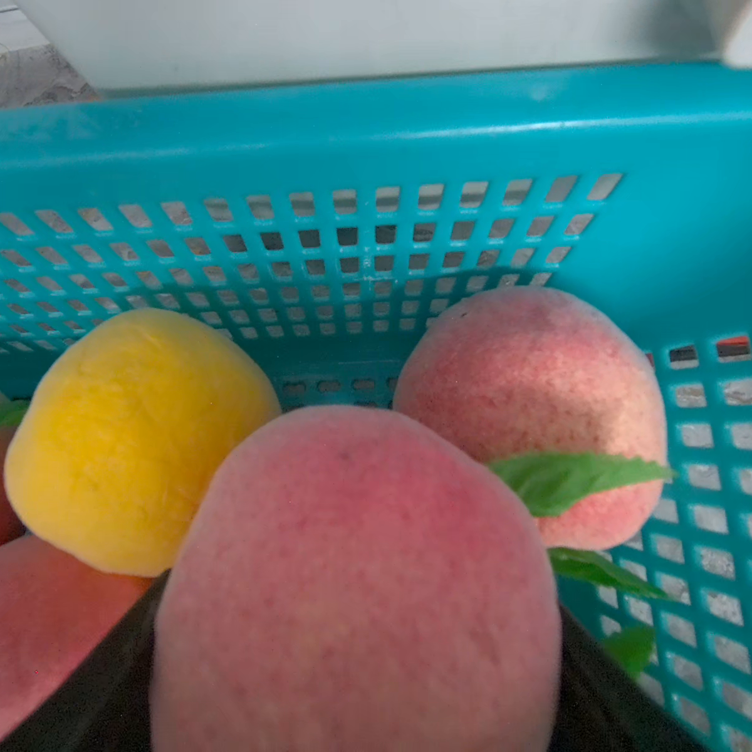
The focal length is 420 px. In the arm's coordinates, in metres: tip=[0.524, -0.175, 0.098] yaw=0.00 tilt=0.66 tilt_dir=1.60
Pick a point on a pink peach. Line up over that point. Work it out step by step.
Pink peach: pixel (353, 572)
Where the gripper would land: (350, 594)
Gap right in the picture ≈ 0.001 m
Gap up in the picture ≈ 0.013 m
Picture right, in the arm's axes = (cos(yaw), sin(yaw)) = (cos(0.00), sin(0.00)) = (1.000, 0.000)
Picture up, in the arm's axes = (-sin(yaw), cos(yaw)) = (0.000, 1.000)
Move = gap right × picture right + gap up × picture up = 0.001 × (1.000, 0.000) + 0.013 × (0.000, 1.000) = (0.001, 0.013) m
Goal = tip + move = (0.524, -0.175) + (0.001, 0.013) = (0.525, -0.162) m
Distance to move = √(0.001² + 0.013²) = 0.013 m
Already lined up (within 0.02 m)? 0.013 < 0.02, so yes
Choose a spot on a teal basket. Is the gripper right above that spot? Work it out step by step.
Teal basket: pixel (344, 118)
Where the gripper would land: (350, 594)
Gap right in the picture ≈ 0.000 m
Gap up in the picture ≈ 0.092 m
Picture right, in the arm's axes = (cos(yaw), sin(yaw)) = (cos(0.00), sin(0.00)) = (1.000, 0.000)
Picture up, in the arm's axes = (-sin(yaw), cos(yaw)) = (0.000, 1.000)
Move = gap right × picture right + gap up × picture up = 0.000 × (1.000, 0.000) + 0.092 × (0.000, 1.000) = (0.000, 0.092) m
Goal = tip + move = (0.524, -0.175) + (0.000, 0.092) = (0.524, -0.083) m
Distance to move = √(0.000² + 0.092²) = 0.092 m
Lined up (within 0.02 m)? 0.092 ≥ 0.02, so no
